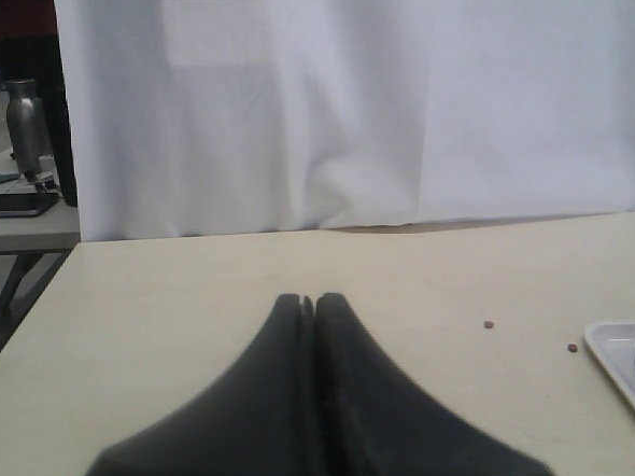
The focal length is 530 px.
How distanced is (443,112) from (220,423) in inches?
24.06

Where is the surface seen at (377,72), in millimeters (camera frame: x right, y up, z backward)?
(69, 192, -608)

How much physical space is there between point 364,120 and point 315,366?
1.816 ft

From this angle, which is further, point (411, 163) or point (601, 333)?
point (411, 163)

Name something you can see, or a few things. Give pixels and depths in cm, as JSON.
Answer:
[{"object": "tray", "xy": [621, 358], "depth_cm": 44.8}, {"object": "bottle", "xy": [24, 126], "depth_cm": 95.8}]

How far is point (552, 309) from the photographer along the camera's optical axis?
0.520 metres

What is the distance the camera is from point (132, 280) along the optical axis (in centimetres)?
59.0

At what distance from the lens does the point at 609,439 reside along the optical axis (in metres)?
0.374

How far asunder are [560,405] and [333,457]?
0.387 meters

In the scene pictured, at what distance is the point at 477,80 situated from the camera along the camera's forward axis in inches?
24.45

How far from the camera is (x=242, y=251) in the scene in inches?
25.49

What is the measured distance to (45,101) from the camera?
0.780m

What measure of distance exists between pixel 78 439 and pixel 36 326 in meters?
0.173

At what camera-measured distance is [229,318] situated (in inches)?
20.39

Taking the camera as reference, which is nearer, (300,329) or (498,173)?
(300,329)

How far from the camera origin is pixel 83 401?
42.2 centimetres

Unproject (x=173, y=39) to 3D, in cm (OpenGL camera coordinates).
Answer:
(-15.9, 22.1, -58.3)

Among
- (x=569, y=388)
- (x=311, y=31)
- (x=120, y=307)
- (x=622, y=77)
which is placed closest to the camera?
(x=569, y=388)
